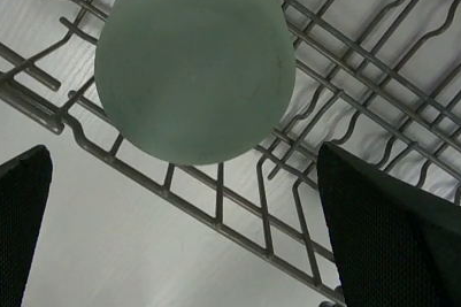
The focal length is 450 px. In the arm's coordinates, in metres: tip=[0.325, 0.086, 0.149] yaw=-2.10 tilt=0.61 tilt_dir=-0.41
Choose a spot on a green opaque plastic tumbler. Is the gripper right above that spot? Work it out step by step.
Green opaque plastic tumbler: at (194, 69)
Where the gripper would land: (179, 153)
Offset right in the picture ≈ 0.005 m
Offset up in the picture ≈ 0.031 m
Picture right, in the arm's axes = (cos(yaw), sin(yaw)) = (cos(-2.10), sin(-2.10)) = (-0.505, -0.863)
Picture up, in the arm's axes = (-sin(yaw), cos(yaw)) = (0.863, -0.505)
Move = offset right × picture right + offset up × picture up = 0.005 × (-0.505, -0.863) + 0.031 × (0.863, -0.505) = (0.024, -0.020) m
New position = tip + move = (0.325, 0.086) + (0.024, -0.020) = (0.349, 0.066) m
Distance to move = √(0.024² + (-0.020)²) = 0.031 m
Lined up (within 0.02 m)? 0.031 ≥ 0.02, so no
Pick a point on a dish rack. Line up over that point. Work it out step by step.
Dish rack: at (450, 119)
Where the gripper would land: (179, 153)
Offset right in the picture ≈ 0.153 m
Offset up in the picture ≈ -0.030 m (as if seen from straight overhead; perspective puts the point's pixel above the landing spot)
Picture right, in the arm's axes = (cos(yaw), sin(yaw)) = (cos(-2.10), sin(-2.10)) = (-0.505, -0.863)
Picture up, in the arm's axes = (-sin(yaw), cos(yaw)) = (0.863, -0.505)
Move = offset right × picture right + offset up × picture up = 0.153 × (-0.505, -0.863) + (-0.030) × (0.863, -0.505) = (-0.103, -0.117) m
New position = tip + move = (0.325, 0.086) + (-0.103, -0.117) = (0.222, -0.031) m
Distance to move = √((-0.103)² + (-0.117)²) = 0.156 m
Lined up before the move (within 0.02 m)? 0.156 ≥ 0.02, so no
